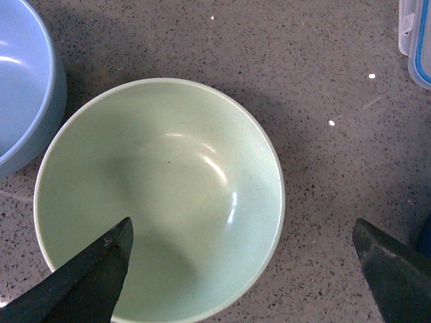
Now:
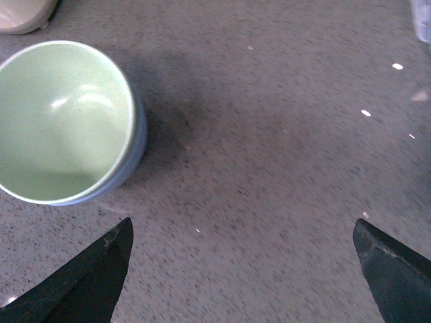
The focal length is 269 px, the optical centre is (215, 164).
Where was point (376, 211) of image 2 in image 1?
[326, 238]
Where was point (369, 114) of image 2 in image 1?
[335, 125]
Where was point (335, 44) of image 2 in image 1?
[311, 35]
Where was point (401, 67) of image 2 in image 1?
[375, 78]
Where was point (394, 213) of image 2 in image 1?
[344, 243]
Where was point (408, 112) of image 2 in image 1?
[375, 130]
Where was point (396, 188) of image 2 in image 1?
[350, 215]
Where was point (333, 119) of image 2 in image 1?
[296, 124]
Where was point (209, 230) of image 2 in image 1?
hidden
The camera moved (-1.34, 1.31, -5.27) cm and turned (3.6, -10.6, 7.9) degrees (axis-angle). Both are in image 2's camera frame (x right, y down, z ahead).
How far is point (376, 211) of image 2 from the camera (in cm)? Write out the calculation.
Match in image 1: (326, 238)
Lens distortion: small
With the camera's turn undone = (326, 238) rotated by (-3.6, 10.6, -7.9) degrees = (405, 244)
Shift in y = 244 - 211 = 33 px
Pixels from centre = 244 - 164 = 80 px
Depth = (focal length * move down - pixels from centre * move ahead) / shift = (269 * 1.31 - 80 * (-5.27)) / 33 = (352.39 - (-421.6)) / 33 = 773.99 / 33 = 23.5 cm
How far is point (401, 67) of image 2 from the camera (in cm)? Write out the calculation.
Match in image 1: (375, 78)
Lens distortion: small
With the camera's turn undone = (375, 78) rotated by (-3.6, 10.6, -7.9) degrees = (432, 59)
Shift in x = 432 - 401 = 31 px
Pixels from centre = 432 - 215 = 217 px
Depth = (focal length * move right - pixels from centre * move ahead) / shift = (269 * (-1.34) - 217 * (-5.27)) / 31 = (-360.46 - (-1143.59)) / 31 = 783.13 / 31 = 25.3 cm
